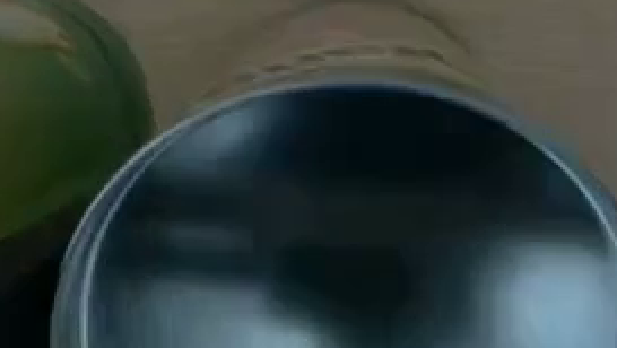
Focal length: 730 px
more distant of the surface at x=398, y=333 / the surface at x=93, y=93: surface at x=93, y=93
depth to the surface at x=426, y=240 (cm): 8
the surface at x=374, y=184 distance from lens (cm): 8
the surface at x=437, y=227 distance from lens (cm): 8
